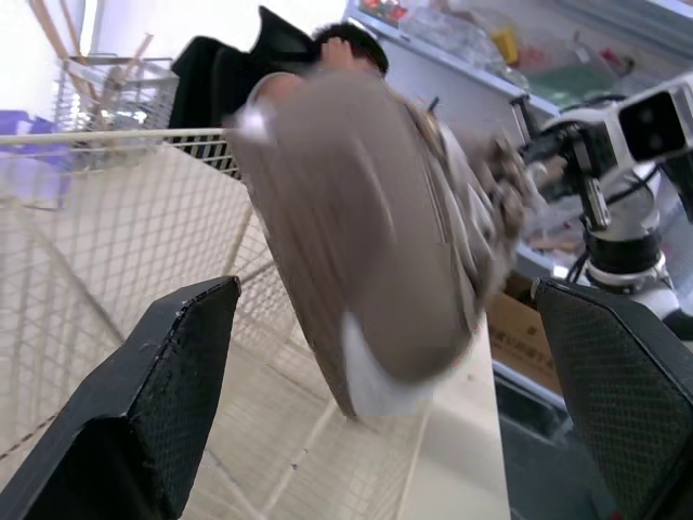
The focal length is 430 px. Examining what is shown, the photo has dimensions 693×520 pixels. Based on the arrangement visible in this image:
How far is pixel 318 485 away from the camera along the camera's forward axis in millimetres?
339

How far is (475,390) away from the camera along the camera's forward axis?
0.565 m

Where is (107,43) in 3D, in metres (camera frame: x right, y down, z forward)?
(-0.525, -0.471, 0.924)

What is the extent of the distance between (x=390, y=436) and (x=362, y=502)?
0.087 metres

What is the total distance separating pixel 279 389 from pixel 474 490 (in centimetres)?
21.2

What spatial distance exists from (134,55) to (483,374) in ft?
2.078

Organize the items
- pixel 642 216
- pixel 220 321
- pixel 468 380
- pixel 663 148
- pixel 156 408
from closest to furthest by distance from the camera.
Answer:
1. pixel 156 408
2. pixel 220 321
3. pixel 663 148
4. pixel 642 216
5. pixel 468 380

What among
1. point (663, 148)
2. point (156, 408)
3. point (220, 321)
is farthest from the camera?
point (663, 148)

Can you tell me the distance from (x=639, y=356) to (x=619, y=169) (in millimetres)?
253

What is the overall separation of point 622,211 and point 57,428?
16.69 inches

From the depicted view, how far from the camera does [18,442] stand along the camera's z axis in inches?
10.64

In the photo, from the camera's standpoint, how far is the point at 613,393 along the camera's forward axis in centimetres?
7.2

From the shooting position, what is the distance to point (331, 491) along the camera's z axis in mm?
340

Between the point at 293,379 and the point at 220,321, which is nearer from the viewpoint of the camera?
the point at 220,321

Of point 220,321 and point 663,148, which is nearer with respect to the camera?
point 220,321

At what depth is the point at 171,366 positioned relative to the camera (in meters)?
0.066

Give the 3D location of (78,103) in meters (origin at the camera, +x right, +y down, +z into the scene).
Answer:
(-0.356, -0.206, 0.559)

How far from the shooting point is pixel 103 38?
35.73 inches

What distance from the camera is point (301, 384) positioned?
1.395 ft

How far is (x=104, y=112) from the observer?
57.9 cm

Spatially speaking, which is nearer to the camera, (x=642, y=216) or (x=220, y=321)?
(x=220, y=321)

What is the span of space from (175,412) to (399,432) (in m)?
0.402

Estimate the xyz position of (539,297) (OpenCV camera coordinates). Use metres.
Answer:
(0.046, 0.009, 0.102)
